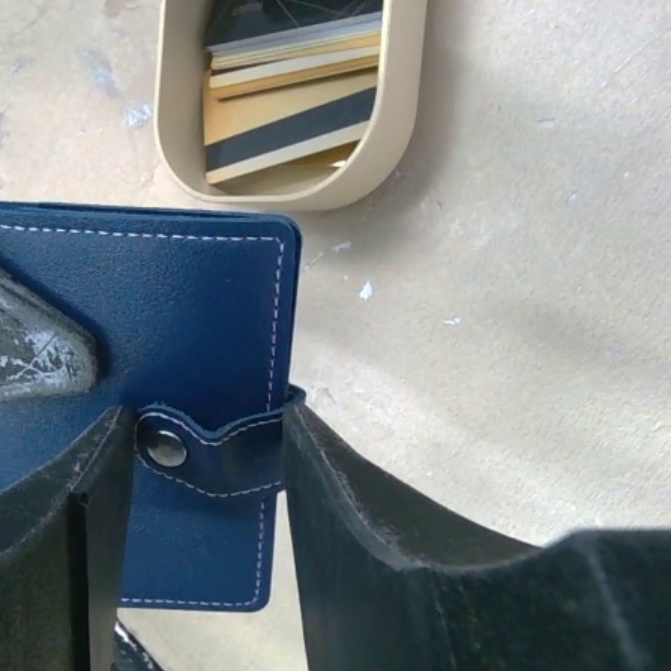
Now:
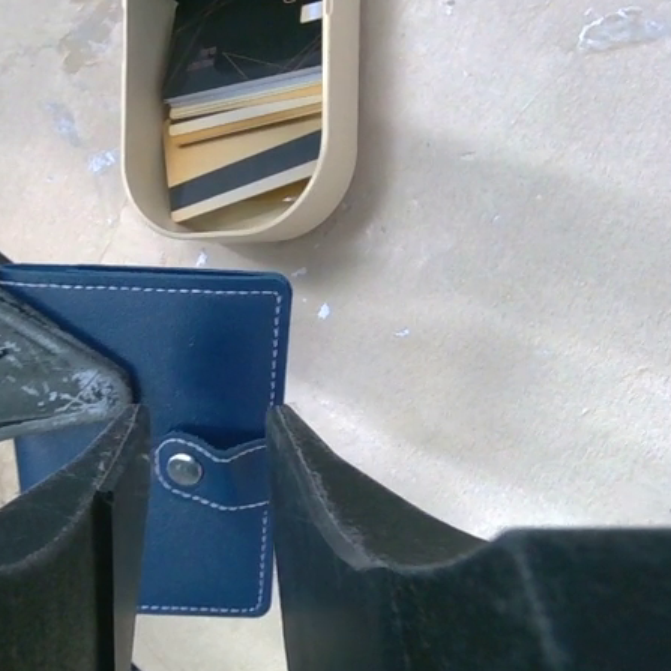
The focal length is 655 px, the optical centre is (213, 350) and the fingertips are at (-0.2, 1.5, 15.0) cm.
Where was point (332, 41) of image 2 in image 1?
out of view
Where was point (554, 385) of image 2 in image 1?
[625, 392]
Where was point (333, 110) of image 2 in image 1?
[392, 62]
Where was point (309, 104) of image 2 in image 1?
[366, 56]
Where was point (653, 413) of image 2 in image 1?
out of view
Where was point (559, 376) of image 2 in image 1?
[631, 383]
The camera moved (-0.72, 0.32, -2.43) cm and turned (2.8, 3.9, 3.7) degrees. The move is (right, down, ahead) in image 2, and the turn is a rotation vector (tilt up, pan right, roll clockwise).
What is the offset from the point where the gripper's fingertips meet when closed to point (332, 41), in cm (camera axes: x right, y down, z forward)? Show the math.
Match in image 1: out of view, so can't triangulate
Depth ~ 24.9 cm
Right of the camera ~ 4.6 cm
Down from the camera ~ -11.9 cm
Offset = (right, down, depth) - fingertips = (4.6, -11.9, 24.9) - (-0.2, 1.5, 15.0) = (4.8, -13.4, 9.9) cm
Is that point where the fingertips would close? no
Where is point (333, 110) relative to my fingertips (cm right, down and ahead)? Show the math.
Match in image 1: (392, 62)
Lens distortion: small
With the camera's turn undone = (392, 62) rotated by (-2.8, -3.9, -3.7) degrees = (325, 94)
Disparity in y = 94 - 110 = -16 px
Pixels from centre = 94 - 350 = -256 px
Depth = (focal length * move down - pixels from centre * move ahead) / disparity = (655 * 0.32 - (-256) * (-2.43)) / (-16) = (209.6 - 622.08) / (-16) = -412.48 / (-16) = 25.8 cm
Right of the camera = (x - centre x) * depth / focal length = (333 - 213) * 25.8 / 655 = 4.7 cm
Down from the camera = (y - centre y) * depth / focal length = (110 - 350) * 25.8 / 655 = -9.5 cm
Offset = (right, down, depth) - fingertips = (4.7, -9.5, 25.8) - (-0.2, 1.5, 15.0) = (4.9, -11.0, 10.8) cm
Is that point where the fingertips would close? no
